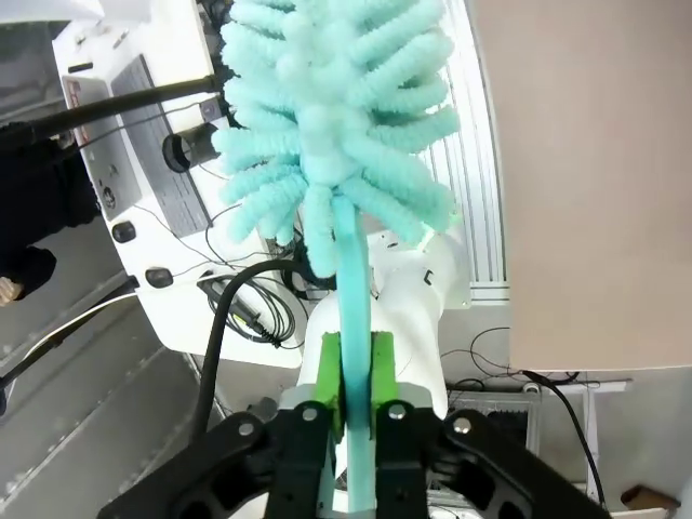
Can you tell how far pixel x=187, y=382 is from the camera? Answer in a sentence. That's 2621 mm.
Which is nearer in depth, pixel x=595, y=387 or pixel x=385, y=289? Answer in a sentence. Pretty sure it's pixel x=385, y=289.
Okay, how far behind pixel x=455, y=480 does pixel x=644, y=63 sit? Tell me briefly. 282 mm more distance.
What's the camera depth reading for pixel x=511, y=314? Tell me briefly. 646 mm.
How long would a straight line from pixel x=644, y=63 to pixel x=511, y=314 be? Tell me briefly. About 475 mm apart.
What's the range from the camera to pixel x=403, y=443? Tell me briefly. Around 91 mm.
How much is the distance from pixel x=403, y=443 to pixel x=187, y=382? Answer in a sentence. It's about 2901 mm.
